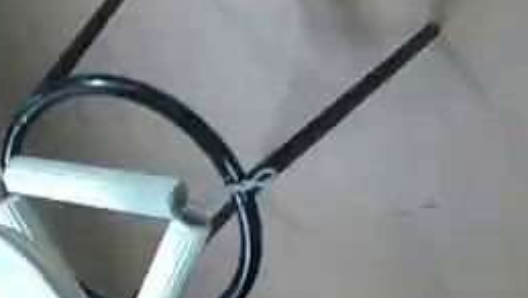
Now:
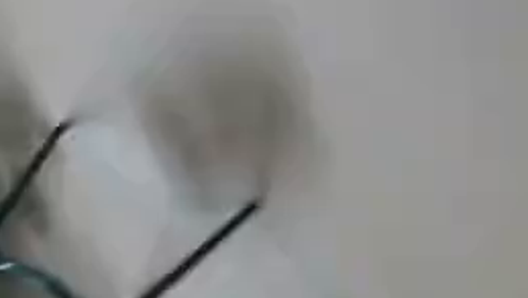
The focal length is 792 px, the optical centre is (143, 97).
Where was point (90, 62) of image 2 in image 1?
out of view
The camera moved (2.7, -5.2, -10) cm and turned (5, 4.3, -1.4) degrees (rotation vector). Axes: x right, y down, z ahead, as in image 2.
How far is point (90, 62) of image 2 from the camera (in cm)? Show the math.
In image 1: out of view, so can't triangulate
Estimated depth ≈ 40.7 cm
